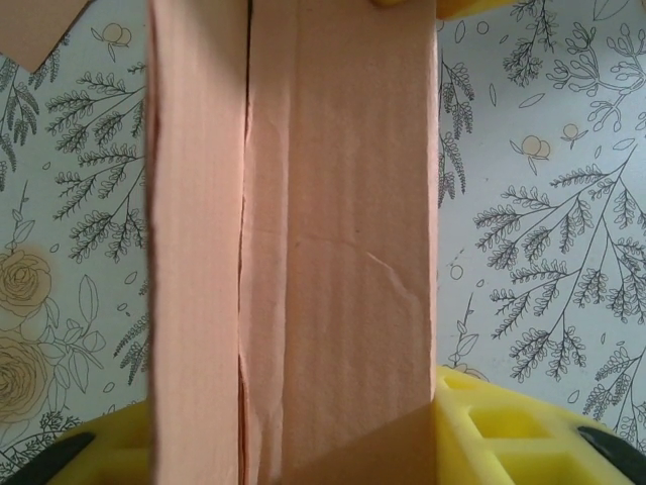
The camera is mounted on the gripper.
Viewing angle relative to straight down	5°
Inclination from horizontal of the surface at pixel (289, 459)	6°
